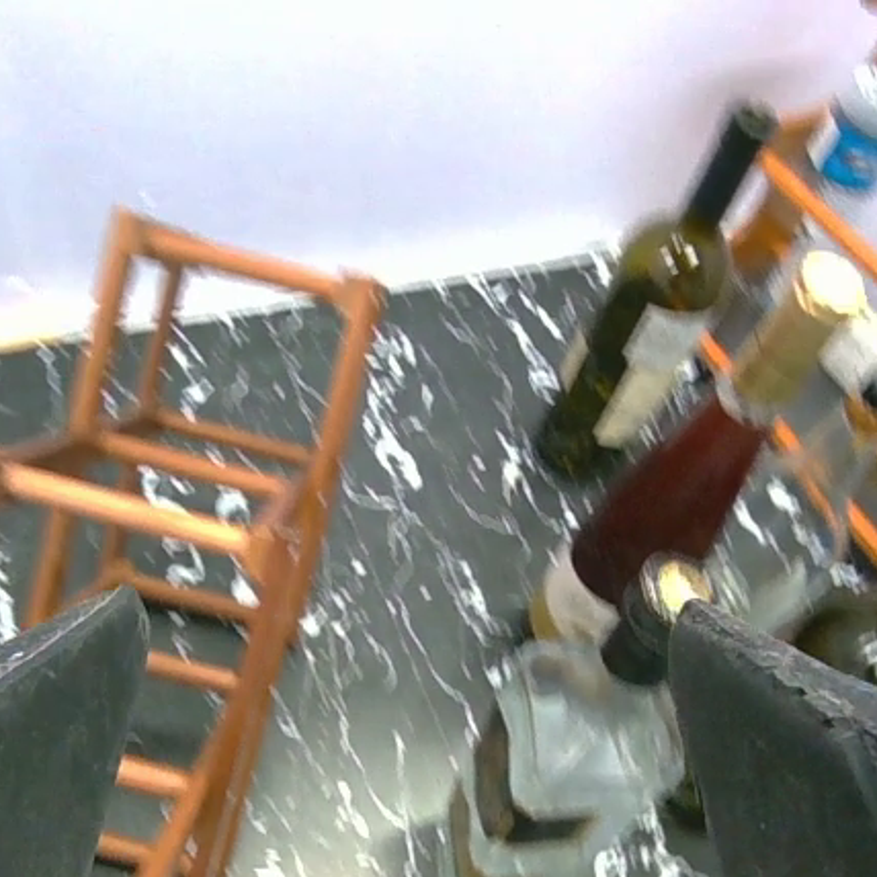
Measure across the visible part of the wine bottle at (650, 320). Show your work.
Physical span ≈ 29.3 cm
Edges: (567, 476), (765, 105)
Span in the image = √((765 - 567)² + (476 - 105)²) = 421 px
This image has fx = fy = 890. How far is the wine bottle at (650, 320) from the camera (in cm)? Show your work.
Distance from the camera = focal length · physical span / span in the image = 890 · 29.3 / 421 = 61.9 cm
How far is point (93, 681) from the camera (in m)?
0.127
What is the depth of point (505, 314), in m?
0.793
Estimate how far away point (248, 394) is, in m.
0.686
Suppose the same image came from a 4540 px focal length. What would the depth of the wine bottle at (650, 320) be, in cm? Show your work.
Distance from the camera = focal length · physical span / span in the image = 4540 · 29.3 / 421 = 316.0 cm
